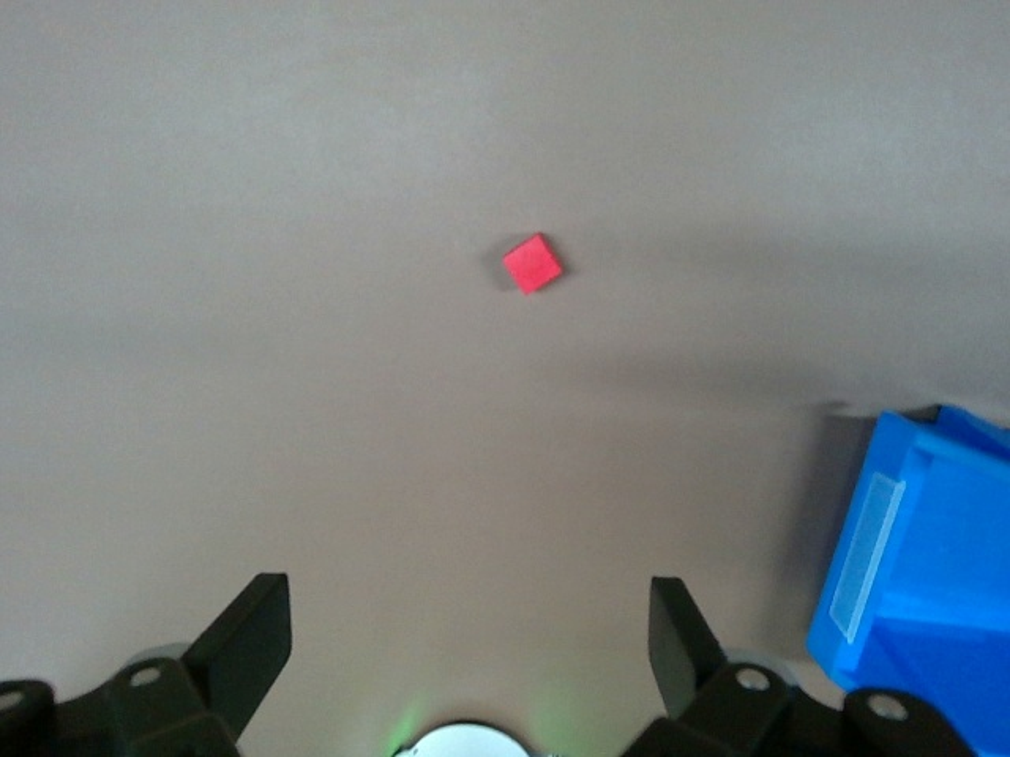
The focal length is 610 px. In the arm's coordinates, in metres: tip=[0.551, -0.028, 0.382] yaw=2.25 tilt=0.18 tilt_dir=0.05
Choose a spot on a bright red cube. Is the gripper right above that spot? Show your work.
Bright red cube: pixel (531, 264)
Spot straight below the gripper: (544, 355)
Offset right in the picture ≈ -0.007 m
Offset up in the picture ≈ 0.079 m
Picture right, in the arm's axes = (cos(yaw), sin(yaw)) = (cos(2.25), sin(2.25)) = (-0.628, 0.778)
Picture up, in the arm's axes = (-sin(yaw), cos(yaw)) = (-0.778, -0.628)
Move = offset right × picture right + offset up × picture up = -0.007 × (-0.628, 0.778) + 0.079 × (-0.778, -0.628) = (-0.057, -0.055) m
Target = tip + move = (0.551, -0.028) + (-0.057, -0.055) = (0.494, -0.083) m
Distance to move = √((-0.057)² + (-0.055)²) = 0.079 m
Lined up (within 0.02 m)? 0.079 ≥ 0.02, so no
